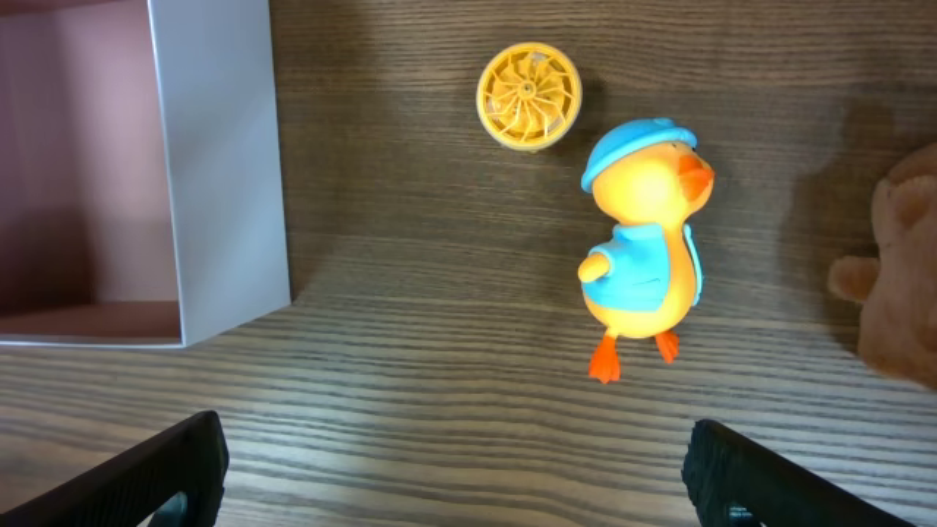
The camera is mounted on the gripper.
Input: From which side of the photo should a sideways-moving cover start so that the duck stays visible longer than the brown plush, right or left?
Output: right
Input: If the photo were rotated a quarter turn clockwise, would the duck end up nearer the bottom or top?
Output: bottom
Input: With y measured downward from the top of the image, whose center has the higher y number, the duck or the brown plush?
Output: the brown plush
